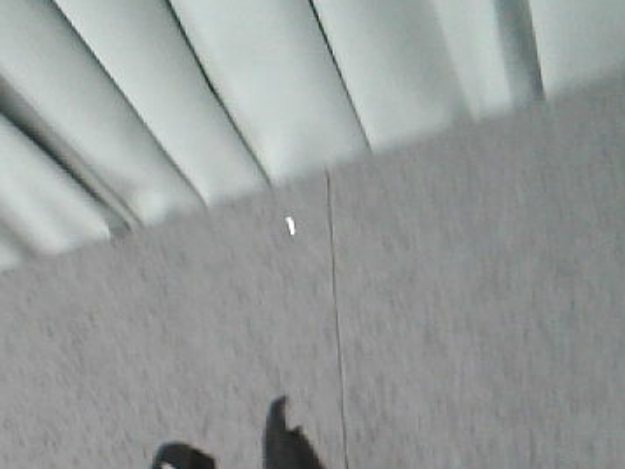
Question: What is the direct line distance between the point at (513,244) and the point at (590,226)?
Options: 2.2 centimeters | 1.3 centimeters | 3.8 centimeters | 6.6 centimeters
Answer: 3.8 centimeters

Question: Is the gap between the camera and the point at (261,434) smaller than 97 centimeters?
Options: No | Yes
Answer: Yes

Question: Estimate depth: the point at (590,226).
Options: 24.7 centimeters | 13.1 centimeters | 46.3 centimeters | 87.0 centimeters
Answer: 46.3 centimeters

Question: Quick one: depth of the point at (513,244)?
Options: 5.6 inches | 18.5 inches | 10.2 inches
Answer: 18.5 inches

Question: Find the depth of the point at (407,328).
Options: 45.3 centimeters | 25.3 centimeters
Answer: 45.3 centimeters

